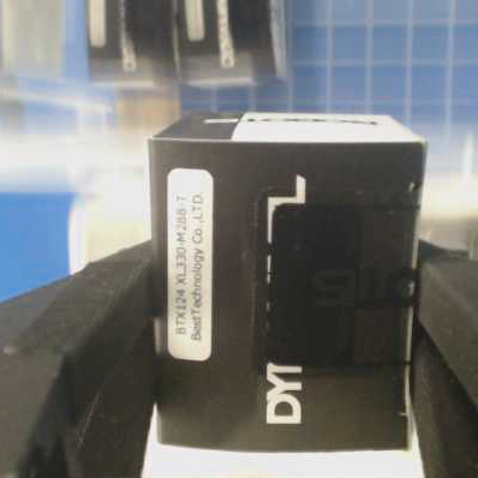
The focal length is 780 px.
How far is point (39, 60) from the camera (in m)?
0.361
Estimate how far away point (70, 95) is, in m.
0.402
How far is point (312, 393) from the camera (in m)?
0.136
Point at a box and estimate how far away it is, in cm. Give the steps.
Position in the image: (284, 217)
Endpoints: (155, 282), (413, 282)
Size in the image = 413 - 155 = 258 px
Physical size ~ 4.4 cm
Depth = focal length * physical size / size in the image = 780 * 4.4 / 258 = 13.3 cm
